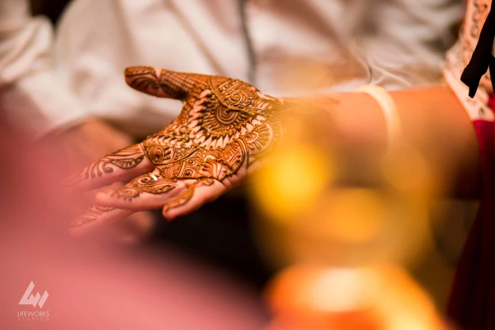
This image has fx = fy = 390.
### From where this photo was taken, how far away is the white bangle? In metres, please. Number only.
0.281

